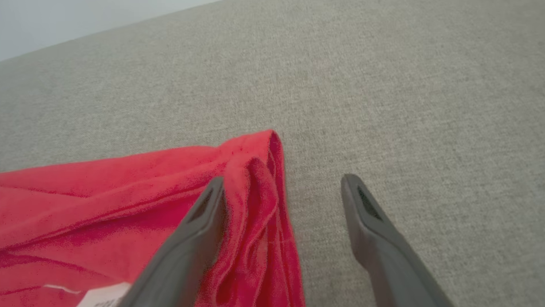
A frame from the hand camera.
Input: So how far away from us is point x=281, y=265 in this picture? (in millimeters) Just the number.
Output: 102
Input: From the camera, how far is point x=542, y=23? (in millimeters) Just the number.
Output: 176
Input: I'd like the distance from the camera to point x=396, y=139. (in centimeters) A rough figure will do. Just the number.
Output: 14
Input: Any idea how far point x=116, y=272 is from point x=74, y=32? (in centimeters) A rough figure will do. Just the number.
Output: 57
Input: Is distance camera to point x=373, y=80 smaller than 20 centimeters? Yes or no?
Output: yes
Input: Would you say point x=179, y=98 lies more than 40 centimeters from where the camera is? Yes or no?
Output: no
